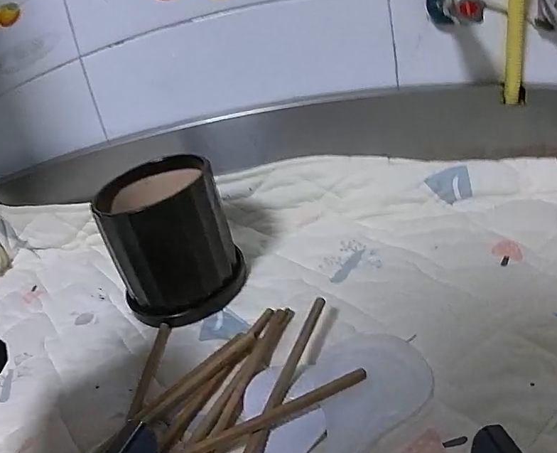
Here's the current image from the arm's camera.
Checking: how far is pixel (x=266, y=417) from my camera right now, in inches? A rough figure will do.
Looks like 9 in.
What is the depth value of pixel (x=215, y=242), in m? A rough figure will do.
Looks like 0.35 m.
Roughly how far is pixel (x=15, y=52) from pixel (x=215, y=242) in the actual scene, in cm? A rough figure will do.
My estimate is 36 cm.
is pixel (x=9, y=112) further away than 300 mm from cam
yes
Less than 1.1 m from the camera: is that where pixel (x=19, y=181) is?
yes
